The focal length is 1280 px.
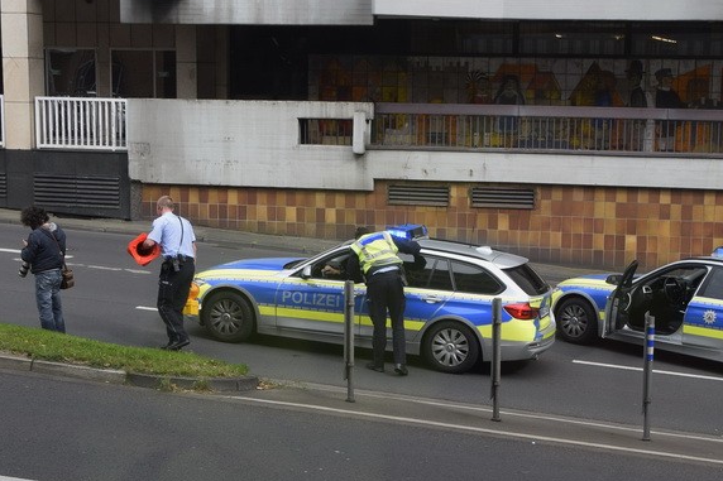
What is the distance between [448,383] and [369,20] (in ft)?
39.9

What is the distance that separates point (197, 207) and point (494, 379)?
13540mm

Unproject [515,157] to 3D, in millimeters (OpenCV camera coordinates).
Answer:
(2802, -1523, 23345)

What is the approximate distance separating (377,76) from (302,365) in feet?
46.2

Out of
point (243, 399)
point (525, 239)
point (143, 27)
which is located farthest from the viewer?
point (143, 27)

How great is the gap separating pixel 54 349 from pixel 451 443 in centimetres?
419

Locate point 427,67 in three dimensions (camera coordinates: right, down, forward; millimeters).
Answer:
(1398, -3619, 27021)

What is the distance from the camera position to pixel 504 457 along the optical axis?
10406 millimetres

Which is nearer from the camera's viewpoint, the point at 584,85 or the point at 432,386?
the point at 432,386

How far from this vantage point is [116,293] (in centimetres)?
1756

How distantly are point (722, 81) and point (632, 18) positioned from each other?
3.20 m

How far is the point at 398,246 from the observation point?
14.1 m

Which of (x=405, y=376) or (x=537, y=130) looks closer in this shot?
(x=405, y=376)

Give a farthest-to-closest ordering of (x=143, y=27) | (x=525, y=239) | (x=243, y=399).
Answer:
(x=143, y=27), (x=525, y=239), (x=243, y=399)

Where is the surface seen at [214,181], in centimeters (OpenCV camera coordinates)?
(-277, -111, 2461)

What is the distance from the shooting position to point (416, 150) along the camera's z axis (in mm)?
23758

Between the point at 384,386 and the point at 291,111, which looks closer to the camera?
the point at 384,386

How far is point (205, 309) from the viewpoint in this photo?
14984 mm

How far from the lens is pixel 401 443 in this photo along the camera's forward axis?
34.9 ft

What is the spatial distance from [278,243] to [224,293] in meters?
8.57

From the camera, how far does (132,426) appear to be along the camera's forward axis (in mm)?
10658

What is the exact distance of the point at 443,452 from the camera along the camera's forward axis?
1042 cm

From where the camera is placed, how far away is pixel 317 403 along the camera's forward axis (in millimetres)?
12167
